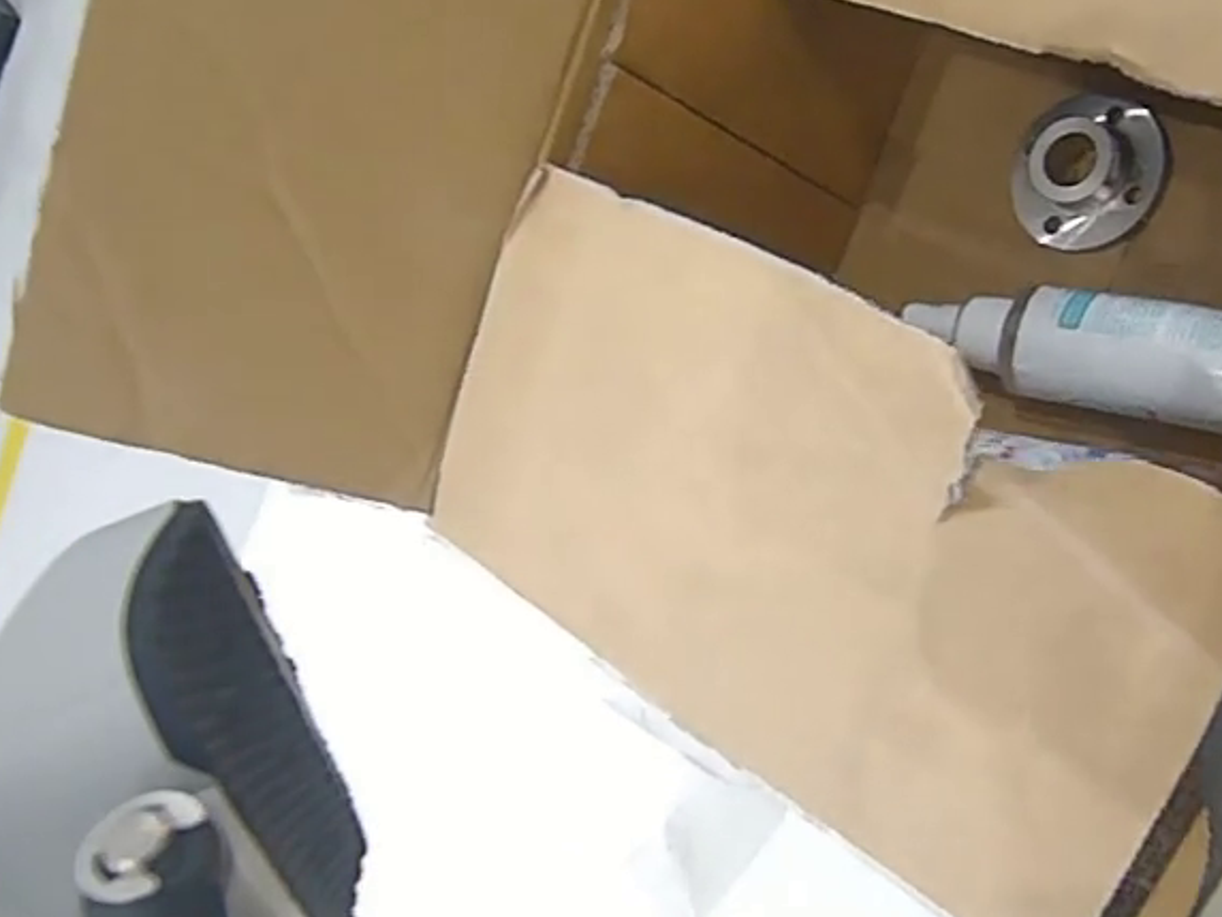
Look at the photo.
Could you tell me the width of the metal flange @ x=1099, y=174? Approximately 5.1 centimeters.
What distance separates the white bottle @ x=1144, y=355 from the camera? Approximately 32.2 centimeters.
